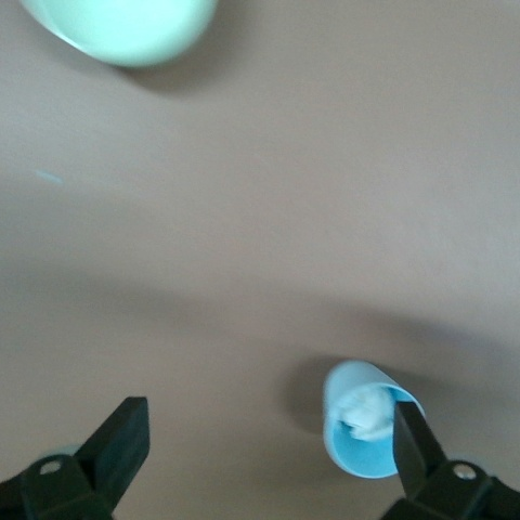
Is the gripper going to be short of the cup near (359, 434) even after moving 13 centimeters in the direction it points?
Yes
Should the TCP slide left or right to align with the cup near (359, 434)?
From what I can see, right.
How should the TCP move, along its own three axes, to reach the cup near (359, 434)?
It's 6.0 centimeters right, 9.2 centimeters down and 16.9 centimeters forward in the gripper's frame.
